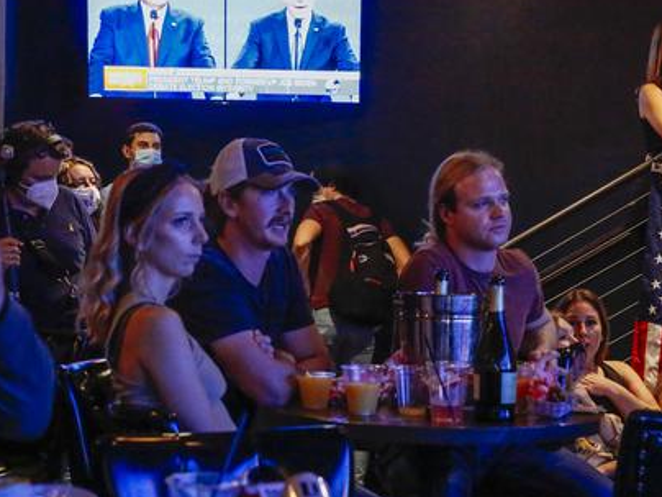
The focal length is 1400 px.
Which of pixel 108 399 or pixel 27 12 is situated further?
pixel 27 12

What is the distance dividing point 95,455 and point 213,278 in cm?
113

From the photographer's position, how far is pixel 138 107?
8911mm

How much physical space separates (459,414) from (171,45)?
5463 millimetres

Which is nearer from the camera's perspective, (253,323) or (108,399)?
(108,399)

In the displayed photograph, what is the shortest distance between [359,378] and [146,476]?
4.27 feet

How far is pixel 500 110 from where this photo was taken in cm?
899

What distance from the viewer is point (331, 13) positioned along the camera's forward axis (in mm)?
8712

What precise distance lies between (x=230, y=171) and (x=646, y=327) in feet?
10.2

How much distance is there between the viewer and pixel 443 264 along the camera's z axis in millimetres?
4300

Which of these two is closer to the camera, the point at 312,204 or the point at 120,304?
the point at 120,304

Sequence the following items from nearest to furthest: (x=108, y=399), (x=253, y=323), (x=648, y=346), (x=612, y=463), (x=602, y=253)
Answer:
(x=108, y=399) < (x=253, y=323) < (x=612, y=463) < (x=648, y=346) < (x=602, y=253)

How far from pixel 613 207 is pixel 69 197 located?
14.0ft

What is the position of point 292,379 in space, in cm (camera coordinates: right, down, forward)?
(-11, 36, 382)

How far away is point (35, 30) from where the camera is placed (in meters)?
8.91

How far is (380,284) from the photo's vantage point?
7.21m

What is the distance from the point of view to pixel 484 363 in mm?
3732

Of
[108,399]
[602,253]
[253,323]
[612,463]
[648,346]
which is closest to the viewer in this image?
[108,399]

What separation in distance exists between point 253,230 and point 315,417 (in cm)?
76

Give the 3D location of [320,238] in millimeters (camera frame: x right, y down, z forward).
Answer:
(-57, -53, 7512)

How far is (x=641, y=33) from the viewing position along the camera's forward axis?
29.4 feet

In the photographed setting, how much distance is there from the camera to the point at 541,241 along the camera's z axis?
887 cm

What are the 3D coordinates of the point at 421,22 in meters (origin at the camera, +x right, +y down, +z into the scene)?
(0.58, -1.45, 8.96)
